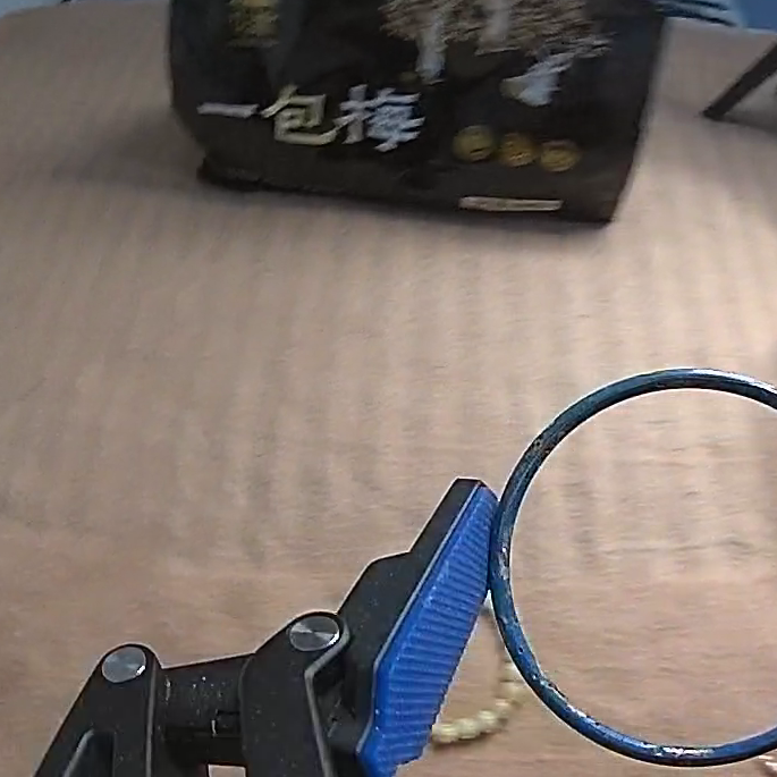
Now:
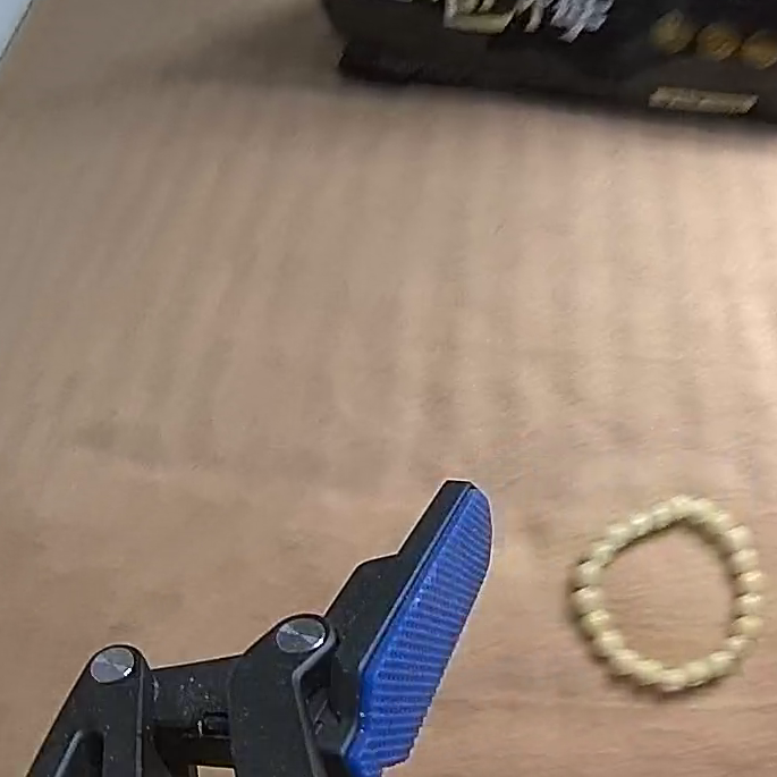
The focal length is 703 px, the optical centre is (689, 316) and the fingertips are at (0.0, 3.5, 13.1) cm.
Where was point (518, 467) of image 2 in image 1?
[321, 545]
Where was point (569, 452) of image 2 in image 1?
[365, 533]
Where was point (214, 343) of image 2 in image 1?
[90, 425]
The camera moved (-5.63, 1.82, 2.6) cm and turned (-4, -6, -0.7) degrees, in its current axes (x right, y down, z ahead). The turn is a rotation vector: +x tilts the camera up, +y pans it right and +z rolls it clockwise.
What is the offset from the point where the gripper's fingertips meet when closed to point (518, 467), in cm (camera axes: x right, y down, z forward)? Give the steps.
Match in image 1: (321, 545)
Lens distortion: too large to triangulate
Depth by eye ≈ 21.1 cm
Right of the camera ≈ -5.3 cm
Down from the camera ≈ 4.7 cm
Offset = (right, down, depth) - fingertips = (-5.3, 4.7, 21.1) - (0.0, 3.5, 13.1) = (-5.3, 1.2, 8.0) cm
Is that point where the fingertips would close? no
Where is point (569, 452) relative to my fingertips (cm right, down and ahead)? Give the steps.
Match in image 1: (365, 533)
Lens distortion: too large to triangulate
Depth by eye ≈ 21.7 cm
Right of the camera = (x - centre x) · depth / focal length = (569 - 689) · 21.7 / 703 = -3.7 cm
Down from the camera = (y - centre y) · depth / focal length = (452 - 316) · 21.7 / 703 = 4.2 cm
Offset = (right, down, depth) - fingertips = (-3.7, 4.2, 21.7) - (0.0, 3.5, 13.1) = (-3.7, 0.7, 8.6) cm
Is that point where the fingertips would close? no
